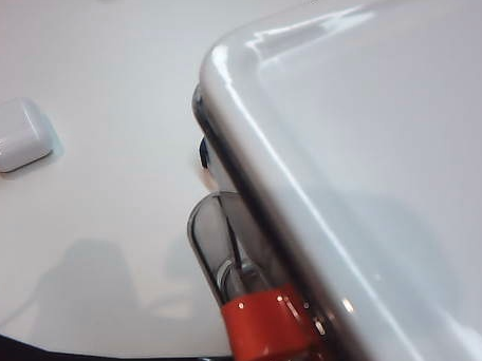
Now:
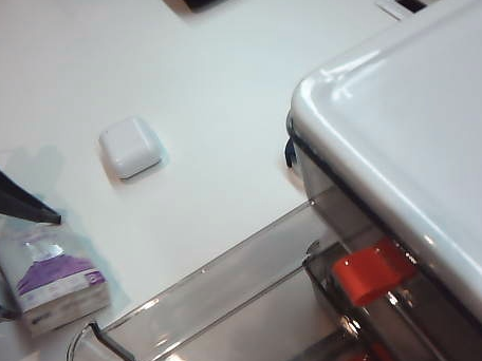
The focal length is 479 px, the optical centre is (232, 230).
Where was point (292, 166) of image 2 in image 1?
[207, 166]
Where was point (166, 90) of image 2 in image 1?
[67, 71]
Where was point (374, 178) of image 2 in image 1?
[284, 190]
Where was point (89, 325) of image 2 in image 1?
out of view
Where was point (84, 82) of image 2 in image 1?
out of view
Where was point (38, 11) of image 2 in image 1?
out of view
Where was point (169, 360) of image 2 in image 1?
out of view
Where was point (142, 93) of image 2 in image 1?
[38, 73]
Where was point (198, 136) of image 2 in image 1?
[100, 127]
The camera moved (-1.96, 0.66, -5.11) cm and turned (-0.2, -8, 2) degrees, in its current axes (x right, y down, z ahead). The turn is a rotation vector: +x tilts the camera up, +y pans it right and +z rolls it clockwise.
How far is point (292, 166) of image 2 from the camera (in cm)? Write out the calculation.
Same point in image 1: (207, 166)
Lens distortion: small
Without the rotation = (207, 166) rotated by (0.2, 8, -2) degrees = (272, 164)
Parallax in x = 272 - 292 = -20 px
Pixels from centre = 272 - 232 = 40 px
Depth = (focal length * move right - pixels from centre * move ahead) / parallax = (479 * (-1.96) - 40 * (-5.11)) / (-20) = (-938.84 - (-204.4)) / (-20) = -734.44 / (-20) = 36.7 cm
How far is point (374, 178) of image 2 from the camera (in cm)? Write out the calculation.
Same point in image 1: (284, 190)
Lens distortion: small
Without the rotation = (284, 190) rotated by (0.2, 8, -2) degrees = (352, 184)
Parallax in x = 352 - 374 = -22 px
Pixels from centre = 352 - 232 = 120 px
Depth = (focal length * move right - pixels from centre * move ahead) / parallax = (479 * (-1.96) - 120 * (-5.11)) / (-22) = (-938.84 - (-613.2)) / (-22) = -325.64 / (-22) = 14.8 cm
